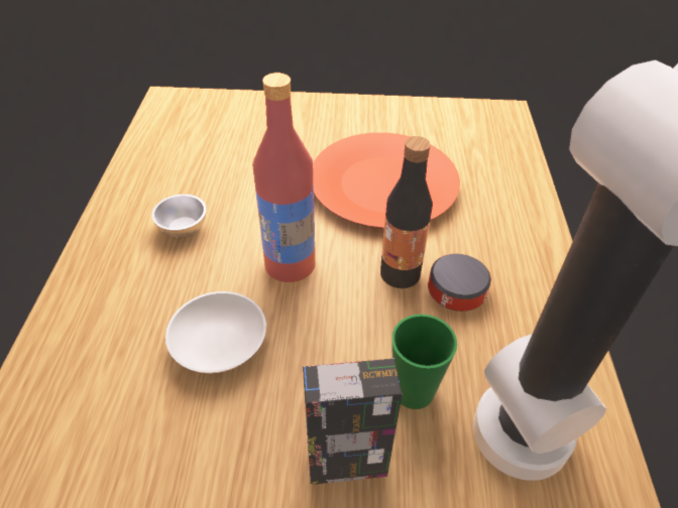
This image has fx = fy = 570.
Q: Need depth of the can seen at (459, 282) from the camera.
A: Estimated at 78.6 cm.
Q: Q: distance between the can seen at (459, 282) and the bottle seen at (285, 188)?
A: Best guess: 27.4 cm.
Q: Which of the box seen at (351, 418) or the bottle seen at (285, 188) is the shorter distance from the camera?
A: The box.
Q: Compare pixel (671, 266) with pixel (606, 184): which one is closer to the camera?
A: Pixel (606, 184) is closest.
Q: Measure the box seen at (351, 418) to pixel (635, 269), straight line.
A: Around 27.2 cm, point to point.
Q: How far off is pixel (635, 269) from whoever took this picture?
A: Roughly 41.3 cm.
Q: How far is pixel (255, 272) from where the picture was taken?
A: Approximately 84.1 cm.
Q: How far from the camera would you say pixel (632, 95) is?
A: I'd say 36.2 cm.
